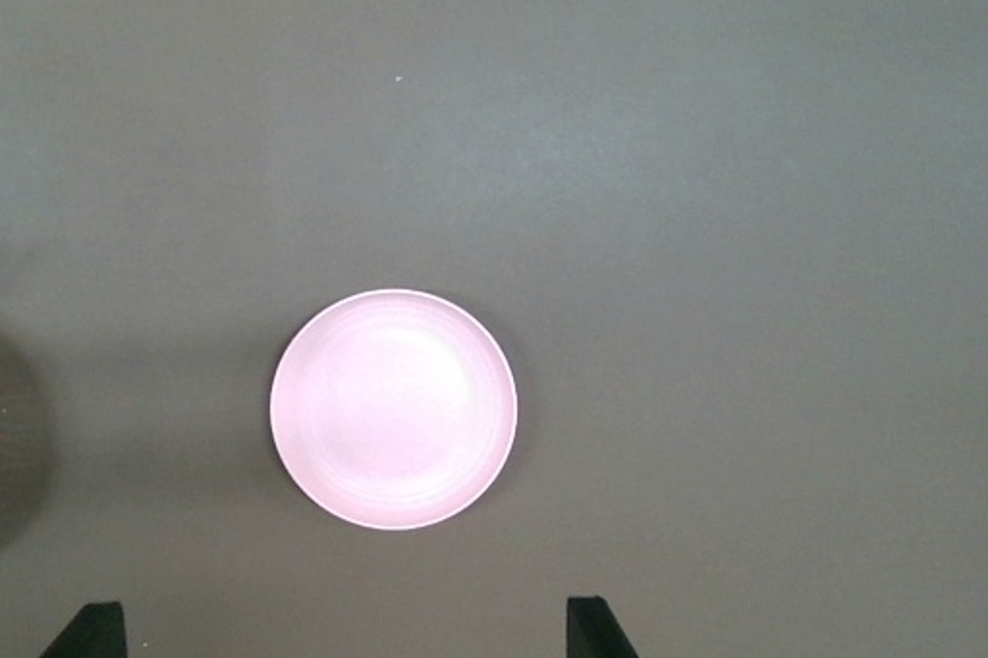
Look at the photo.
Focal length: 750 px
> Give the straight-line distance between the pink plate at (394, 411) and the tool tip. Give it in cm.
44.4 centimeters
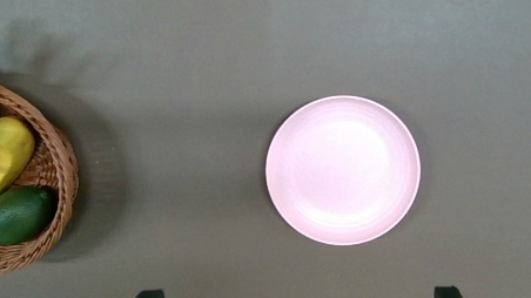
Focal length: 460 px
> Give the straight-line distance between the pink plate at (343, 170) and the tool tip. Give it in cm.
43.0 centimeters
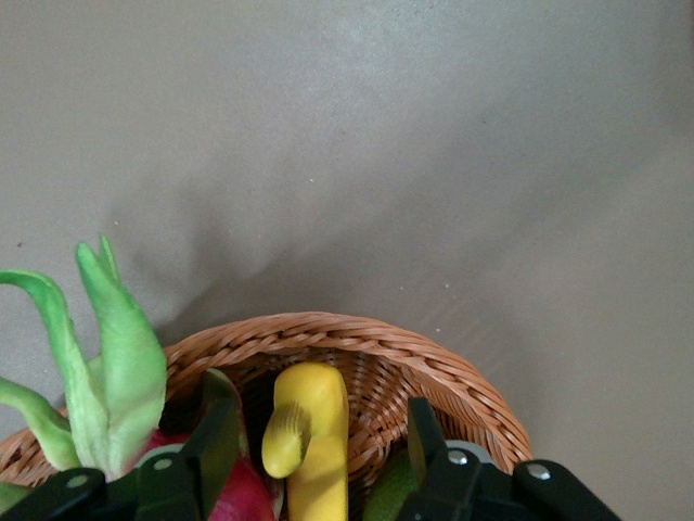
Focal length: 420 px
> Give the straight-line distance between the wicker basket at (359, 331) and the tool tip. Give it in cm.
4.1 centimeters
